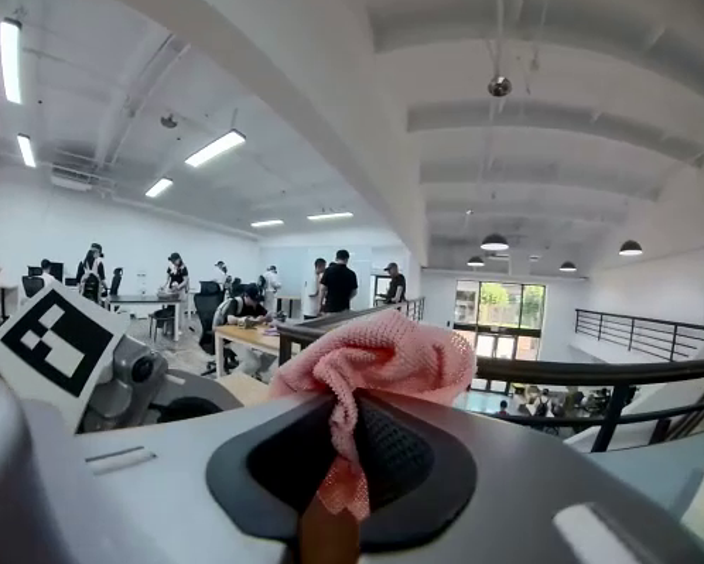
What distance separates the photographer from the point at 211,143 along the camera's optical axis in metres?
2.194

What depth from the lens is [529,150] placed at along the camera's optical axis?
2.866 metres

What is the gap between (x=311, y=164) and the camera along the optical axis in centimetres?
424.7

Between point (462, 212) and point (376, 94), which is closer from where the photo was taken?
point (376, 94)

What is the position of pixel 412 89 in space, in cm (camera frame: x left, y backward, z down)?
(-84.3, -230.7, -264.5)

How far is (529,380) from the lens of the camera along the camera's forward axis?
2.063ft

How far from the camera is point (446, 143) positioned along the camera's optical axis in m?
3.275

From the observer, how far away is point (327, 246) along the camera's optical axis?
21.015ft

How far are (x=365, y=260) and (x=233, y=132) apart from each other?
15.350ft

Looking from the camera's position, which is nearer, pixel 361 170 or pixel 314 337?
pixel 314 337

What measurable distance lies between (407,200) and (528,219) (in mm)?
4360

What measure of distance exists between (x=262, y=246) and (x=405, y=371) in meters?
7.987

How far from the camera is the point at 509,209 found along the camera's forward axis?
4.675 meters

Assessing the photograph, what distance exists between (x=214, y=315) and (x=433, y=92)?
420.5 centimetres

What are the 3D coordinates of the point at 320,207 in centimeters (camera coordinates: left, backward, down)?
(96.1, -624.8, -228.0)

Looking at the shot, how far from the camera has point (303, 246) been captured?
6.640 meters

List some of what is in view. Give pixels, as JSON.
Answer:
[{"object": "pink cloth", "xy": [383, 355]}]
